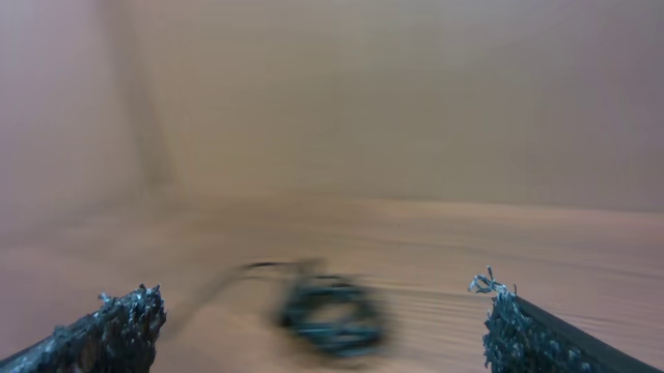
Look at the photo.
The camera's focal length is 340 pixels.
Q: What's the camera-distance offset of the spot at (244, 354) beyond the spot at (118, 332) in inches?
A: 10.9
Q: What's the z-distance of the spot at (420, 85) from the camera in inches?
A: 22.9
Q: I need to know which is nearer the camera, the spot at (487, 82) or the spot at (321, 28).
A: spot at (487, 82)
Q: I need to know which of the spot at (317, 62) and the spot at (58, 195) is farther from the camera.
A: spot at (58, 195)
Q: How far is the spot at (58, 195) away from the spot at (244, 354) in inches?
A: 31.9
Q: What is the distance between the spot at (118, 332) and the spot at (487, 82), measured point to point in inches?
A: 22.8
